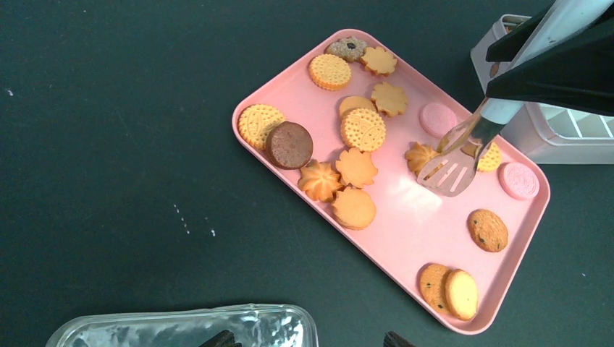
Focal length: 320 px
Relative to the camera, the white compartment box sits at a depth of thirty-two centimetres.
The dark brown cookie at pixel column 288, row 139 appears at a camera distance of twenty-nine centimetres.
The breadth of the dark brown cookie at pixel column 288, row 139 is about four centimetres.
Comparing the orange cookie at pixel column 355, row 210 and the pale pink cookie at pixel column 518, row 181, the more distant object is the pale pink cookie.
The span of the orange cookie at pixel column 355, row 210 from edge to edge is four centimetres.
